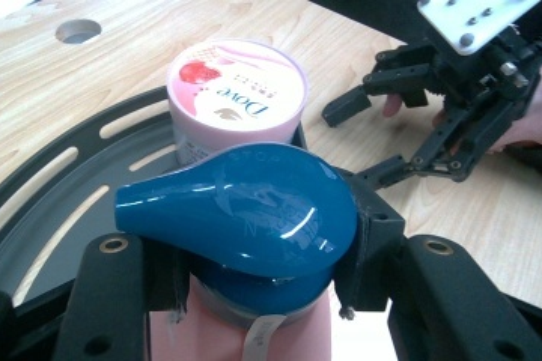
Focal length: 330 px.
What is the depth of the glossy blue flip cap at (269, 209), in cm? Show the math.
Real span ≈ 5.5 cm
Edges: (116, 209), (356, 209)
Apparent span = 356 − 116 = 240 px
Distance from the camera = focal length × real span / apparent span = 330 × 5.5 / 240 = 7.6 cm
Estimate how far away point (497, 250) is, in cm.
24.1
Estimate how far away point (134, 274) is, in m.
0.063
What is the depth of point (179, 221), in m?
0.072
